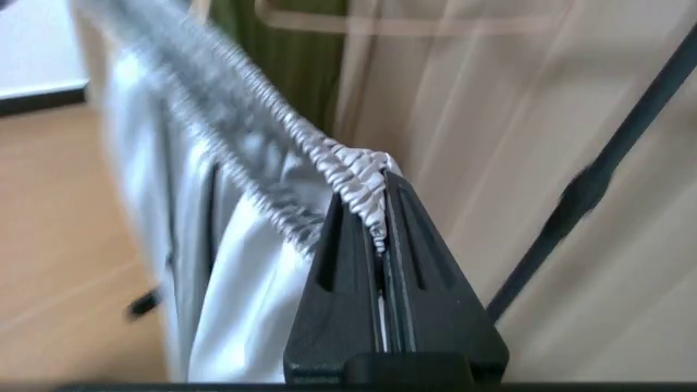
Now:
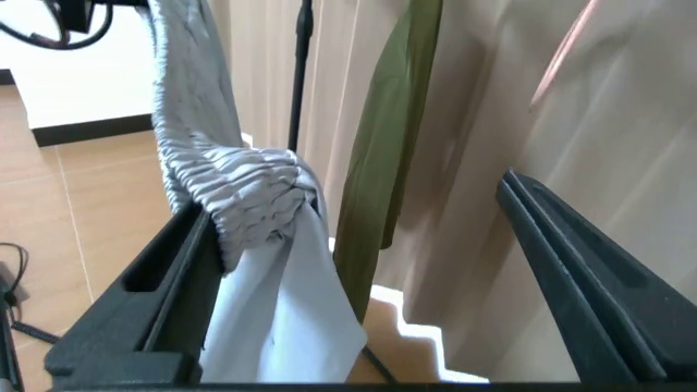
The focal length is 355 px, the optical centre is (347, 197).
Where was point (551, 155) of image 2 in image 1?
[430, 119]
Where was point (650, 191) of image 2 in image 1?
[507, 145]
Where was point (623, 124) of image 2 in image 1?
[483, 88]
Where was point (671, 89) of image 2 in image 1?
[515, 57]
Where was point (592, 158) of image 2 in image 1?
[463, 120]
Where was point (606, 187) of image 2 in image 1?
[475, 145]
